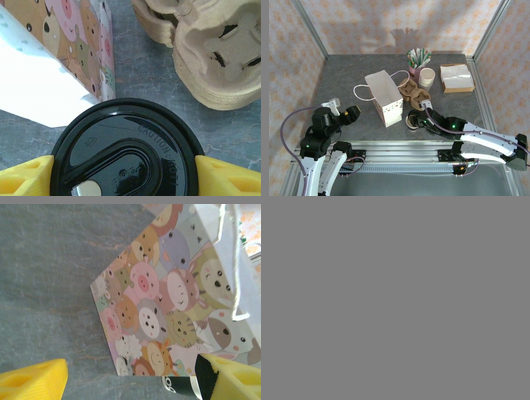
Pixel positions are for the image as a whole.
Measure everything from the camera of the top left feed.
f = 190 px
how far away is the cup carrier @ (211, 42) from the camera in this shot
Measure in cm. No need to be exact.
Roughly 22cm from the viewpoint.
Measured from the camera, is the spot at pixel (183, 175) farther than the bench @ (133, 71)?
no
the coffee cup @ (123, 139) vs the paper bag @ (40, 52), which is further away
The paper bag lies farther out.
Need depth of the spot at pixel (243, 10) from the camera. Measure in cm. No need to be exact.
20cm or so.
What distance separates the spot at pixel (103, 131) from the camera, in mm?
Around 99mm.
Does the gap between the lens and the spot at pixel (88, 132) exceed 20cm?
no
